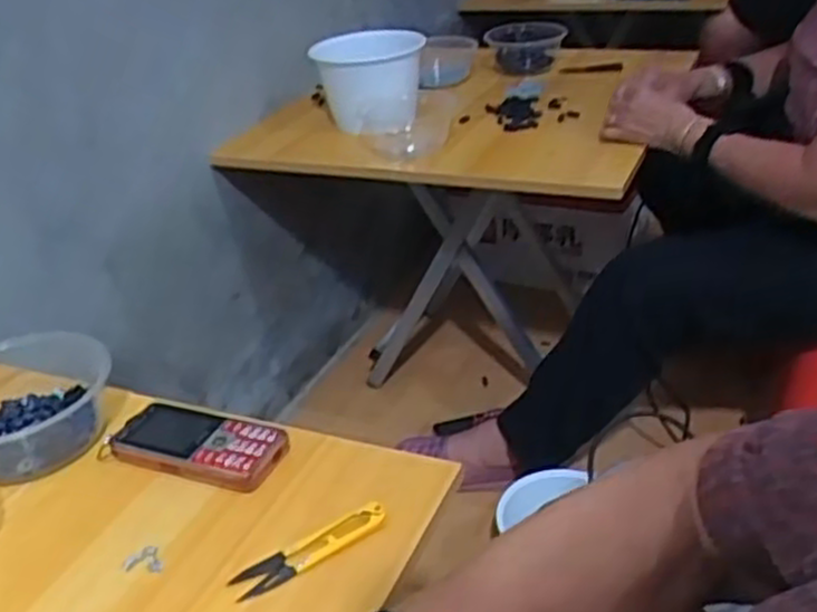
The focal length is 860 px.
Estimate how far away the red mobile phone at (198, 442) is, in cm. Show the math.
Opposite edges: (124, 424), (275, 464)
True span across the line of sight ≈ 11.7 cm
Span in pixels = √((275 - 124)² + (464 - 424)²) = 156 px
Distance from the camera = focal length × true span / span in pixels = 860 × 11.7 / 156 = 64.5 cm
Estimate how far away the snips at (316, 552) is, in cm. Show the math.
Opposite edges: (228, 585), (379, 503)
True span across the line of sight ≈ 10.9 cm
Span in pixels = √((379 - 228)² + (585 - 503)²) = 172 px
Distance from the camera = focal length × true span / span in pixels = 860 × 10.9 / 172 = 54.5 cm
